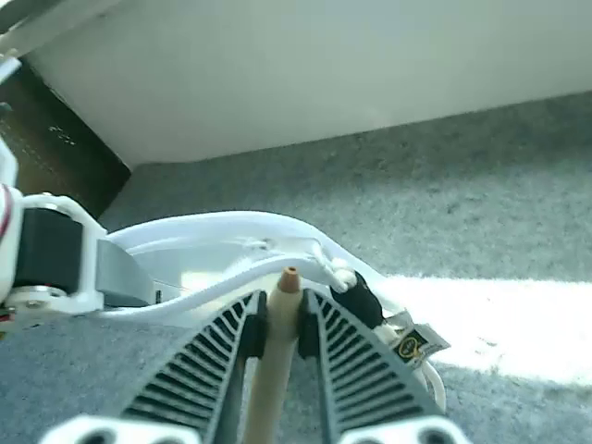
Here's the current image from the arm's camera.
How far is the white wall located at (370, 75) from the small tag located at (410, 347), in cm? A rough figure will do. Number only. 33
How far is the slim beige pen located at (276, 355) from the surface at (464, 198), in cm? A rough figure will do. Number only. 31
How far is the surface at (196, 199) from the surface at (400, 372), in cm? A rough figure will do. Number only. 55
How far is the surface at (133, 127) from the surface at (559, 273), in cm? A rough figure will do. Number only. 62
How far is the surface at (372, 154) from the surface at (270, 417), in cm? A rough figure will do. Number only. 39
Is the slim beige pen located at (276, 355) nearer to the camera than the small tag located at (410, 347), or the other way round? slim beige pen
